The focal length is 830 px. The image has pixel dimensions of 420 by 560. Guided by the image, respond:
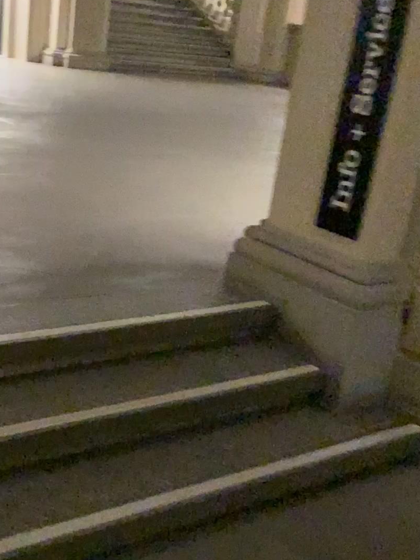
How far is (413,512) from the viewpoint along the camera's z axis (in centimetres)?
272

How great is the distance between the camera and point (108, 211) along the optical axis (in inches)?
170

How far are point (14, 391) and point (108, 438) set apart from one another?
0.33 metres

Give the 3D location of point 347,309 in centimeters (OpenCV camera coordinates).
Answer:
(49, 11, 300)

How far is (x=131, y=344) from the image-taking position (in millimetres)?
2917

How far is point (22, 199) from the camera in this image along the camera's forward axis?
14.2 feet

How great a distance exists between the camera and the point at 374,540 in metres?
2.54

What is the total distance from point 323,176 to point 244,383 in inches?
34.8

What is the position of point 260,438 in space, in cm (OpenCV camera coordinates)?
(17, 53, 278)

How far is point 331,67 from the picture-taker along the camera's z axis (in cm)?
310

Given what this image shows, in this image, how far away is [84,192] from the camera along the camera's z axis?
4.66 m

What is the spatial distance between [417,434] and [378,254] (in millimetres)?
669

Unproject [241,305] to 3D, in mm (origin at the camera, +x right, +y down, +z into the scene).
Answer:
(118, 97, 3155)

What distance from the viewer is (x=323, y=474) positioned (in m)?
2.76

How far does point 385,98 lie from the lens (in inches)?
113
